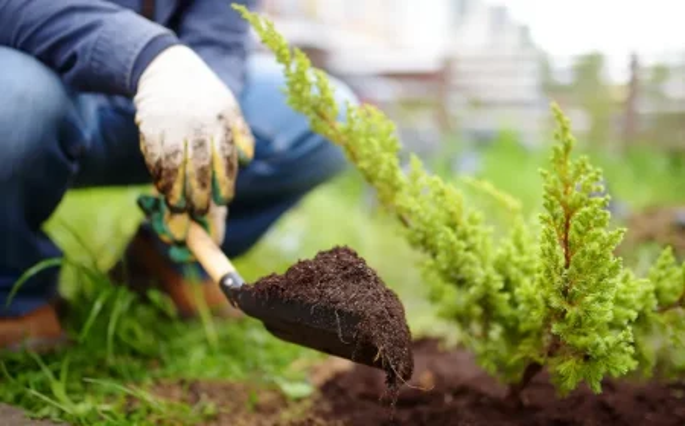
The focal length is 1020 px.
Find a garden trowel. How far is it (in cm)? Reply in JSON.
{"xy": [273, 309], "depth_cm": 81.8}
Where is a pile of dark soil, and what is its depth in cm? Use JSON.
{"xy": [353, 298], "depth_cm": 77.2}
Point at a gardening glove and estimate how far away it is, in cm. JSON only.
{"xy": [191, 133], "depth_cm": 86.5}
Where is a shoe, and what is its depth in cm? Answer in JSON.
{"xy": [168, 280], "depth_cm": 127.2}
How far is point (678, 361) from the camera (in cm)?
95.8
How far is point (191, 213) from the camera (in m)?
0.900
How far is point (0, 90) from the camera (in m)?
0.904
